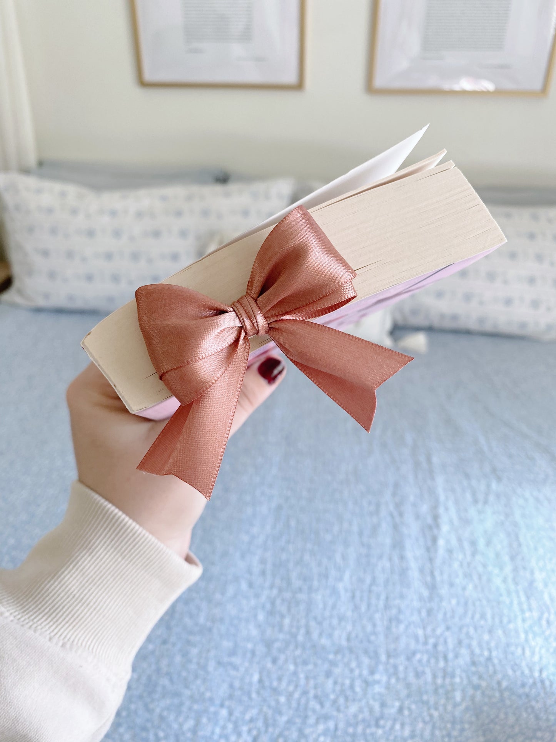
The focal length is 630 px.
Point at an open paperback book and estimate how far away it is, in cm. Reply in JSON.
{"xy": [363, 233], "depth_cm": 31.0}
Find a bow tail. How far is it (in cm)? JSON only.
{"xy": [199, 430], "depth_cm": 29.6}
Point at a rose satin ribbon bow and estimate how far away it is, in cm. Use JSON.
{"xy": [222, 346], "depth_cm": 29.3}
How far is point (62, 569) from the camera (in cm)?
36.9
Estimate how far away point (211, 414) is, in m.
0.296
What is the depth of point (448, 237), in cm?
30.9
